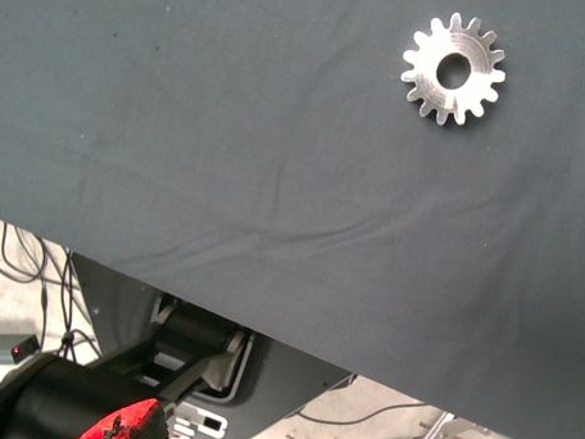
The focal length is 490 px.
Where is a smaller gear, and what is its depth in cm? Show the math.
Position in the image: (461, 40)
Edges: (416, 50), (493, 88)
Size in the image = sqrt((493 - 416)^2 + (88 - 50)^2) = 86 px
Real size ≈ 4.4 cm
Depth = focal length * real size / size in the image = 490 * 4.4 / 86 = 25.1 cm
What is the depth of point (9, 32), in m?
0.286
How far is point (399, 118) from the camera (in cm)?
28.0
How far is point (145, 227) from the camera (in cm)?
31.8
